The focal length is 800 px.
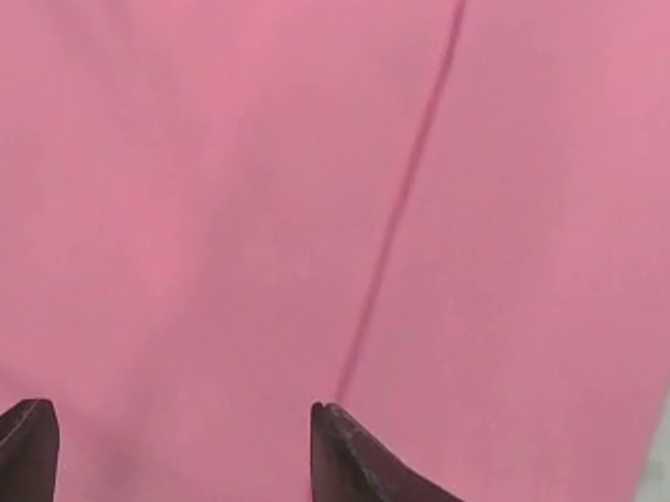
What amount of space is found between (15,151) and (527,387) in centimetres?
19.0

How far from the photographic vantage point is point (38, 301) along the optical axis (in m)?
0.258

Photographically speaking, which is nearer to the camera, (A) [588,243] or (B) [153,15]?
(B) [153,15]

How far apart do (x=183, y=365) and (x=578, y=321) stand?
13.4 centimetres

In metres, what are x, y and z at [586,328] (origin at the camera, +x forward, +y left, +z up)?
(0.283, -0.084, -0.026)

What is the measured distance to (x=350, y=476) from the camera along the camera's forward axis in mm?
107

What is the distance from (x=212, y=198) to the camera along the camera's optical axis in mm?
265

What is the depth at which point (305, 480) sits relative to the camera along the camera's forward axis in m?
0.272

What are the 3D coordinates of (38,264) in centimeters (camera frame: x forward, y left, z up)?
(25.8, 9.9, -0.4)

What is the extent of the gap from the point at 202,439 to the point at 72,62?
0.133 meters

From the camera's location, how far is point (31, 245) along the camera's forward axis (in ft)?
0.845

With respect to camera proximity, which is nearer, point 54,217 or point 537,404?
point 54,217

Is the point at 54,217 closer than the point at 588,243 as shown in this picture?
Yes

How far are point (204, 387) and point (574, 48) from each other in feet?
0.546

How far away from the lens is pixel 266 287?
10.56 inches

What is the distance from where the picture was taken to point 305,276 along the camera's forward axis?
270 mm

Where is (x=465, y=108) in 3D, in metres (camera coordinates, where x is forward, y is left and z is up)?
(0.275, -0.042, 0.047)

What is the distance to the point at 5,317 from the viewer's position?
0.843 ft

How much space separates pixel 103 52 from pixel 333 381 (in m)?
0.134

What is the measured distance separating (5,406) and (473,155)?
7.04 inches

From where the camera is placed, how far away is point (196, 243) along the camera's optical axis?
26.5 cm
